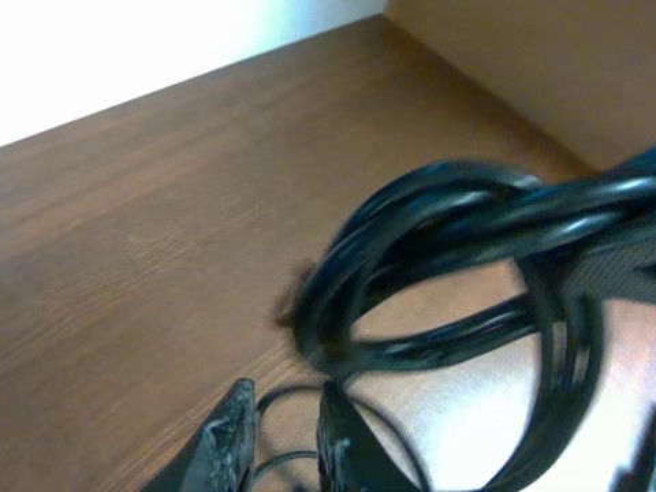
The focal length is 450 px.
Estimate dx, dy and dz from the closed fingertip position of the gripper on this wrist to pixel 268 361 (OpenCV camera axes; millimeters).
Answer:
(-53, 82, 349)

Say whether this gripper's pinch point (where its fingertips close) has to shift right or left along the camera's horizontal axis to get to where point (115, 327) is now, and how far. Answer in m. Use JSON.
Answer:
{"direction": "left", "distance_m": 0.199}

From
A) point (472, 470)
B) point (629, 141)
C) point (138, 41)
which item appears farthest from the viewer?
point (629, 141)

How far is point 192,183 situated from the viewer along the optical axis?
54.1 centimetres

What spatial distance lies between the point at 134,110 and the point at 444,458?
1.841 ft

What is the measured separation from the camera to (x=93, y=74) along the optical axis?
521 mm

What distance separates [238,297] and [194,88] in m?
0.346

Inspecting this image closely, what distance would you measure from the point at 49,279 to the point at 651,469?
2.141 feet

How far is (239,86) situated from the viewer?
0.670m

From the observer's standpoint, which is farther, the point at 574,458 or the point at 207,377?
the point at 574,458

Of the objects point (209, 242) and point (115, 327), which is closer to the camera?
point (115, 327)

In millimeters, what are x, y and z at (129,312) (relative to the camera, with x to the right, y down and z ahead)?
(-199, 66, 430)

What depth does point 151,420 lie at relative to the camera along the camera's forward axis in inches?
15.03

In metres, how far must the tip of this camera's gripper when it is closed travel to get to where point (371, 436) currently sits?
0.029

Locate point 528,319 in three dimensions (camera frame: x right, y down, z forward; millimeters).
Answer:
(53, 20, 122)

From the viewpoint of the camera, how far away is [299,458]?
40.2 cm

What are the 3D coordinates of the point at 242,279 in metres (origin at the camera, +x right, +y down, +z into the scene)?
(-0.095, 0.037, 0.488)

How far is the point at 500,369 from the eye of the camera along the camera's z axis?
0.520 metres

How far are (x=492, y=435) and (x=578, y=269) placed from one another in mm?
430

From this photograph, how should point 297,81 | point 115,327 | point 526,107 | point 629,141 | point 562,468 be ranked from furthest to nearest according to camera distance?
point 526,107, point 629,141, point 297,81, point 562,468, point 115,327

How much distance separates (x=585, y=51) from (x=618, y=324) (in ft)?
1.452

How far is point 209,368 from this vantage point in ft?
1.389

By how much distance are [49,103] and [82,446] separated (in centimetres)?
39.0

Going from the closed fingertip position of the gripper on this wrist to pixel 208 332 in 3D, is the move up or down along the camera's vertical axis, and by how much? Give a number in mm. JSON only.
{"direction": "down", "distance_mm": 54}

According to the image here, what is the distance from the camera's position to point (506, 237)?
0.308 ft

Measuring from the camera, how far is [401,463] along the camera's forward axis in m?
0.062
